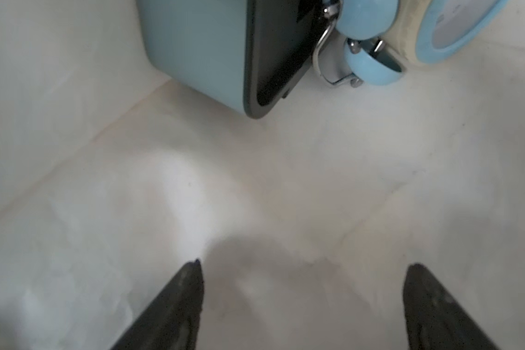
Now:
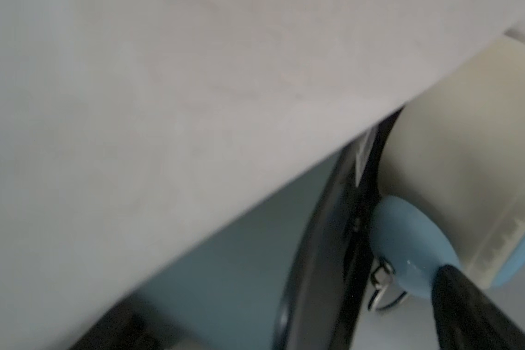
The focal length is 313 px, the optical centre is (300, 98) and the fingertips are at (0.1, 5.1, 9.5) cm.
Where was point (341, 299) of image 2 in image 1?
[297, 42]
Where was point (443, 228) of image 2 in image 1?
out of view
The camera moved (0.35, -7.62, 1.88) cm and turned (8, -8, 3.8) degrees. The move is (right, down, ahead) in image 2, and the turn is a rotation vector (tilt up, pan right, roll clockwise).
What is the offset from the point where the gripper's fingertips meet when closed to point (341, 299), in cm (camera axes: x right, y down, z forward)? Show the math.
Match in image 1: (297, 42)
Lens distortion: small, but non-square pixels can throw off triangulation
Depth ≈ 10.9 cm
Right of the camera ≈ 1.4 cm
Down from the camera ≈ 6.5 cm
Offset = (right, down, depth) - fingertips = (1.4, 6.5, 10.9) - (0.1, 5.1, 9.5) = (1.3, 1.4, 1.4) cm
If I closed now, would that point be between the fingertips? no
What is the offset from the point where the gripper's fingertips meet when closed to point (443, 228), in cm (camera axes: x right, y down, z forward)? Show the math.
Match in image 1: out of view, so can't triangulate
Depth ≈ 10.1 cm
Right of the camera ≈ 4.6 cm
Down from the camera ≈ 3.9 cm
Offset = (right, down, depth) - fingertips = (4.6, 3.9, 10.1) - (0.1, 5.1, 9.5) = (4.5, -1.2, 0.6) cm
If I closed now, would that point be between the fingertips? maybe
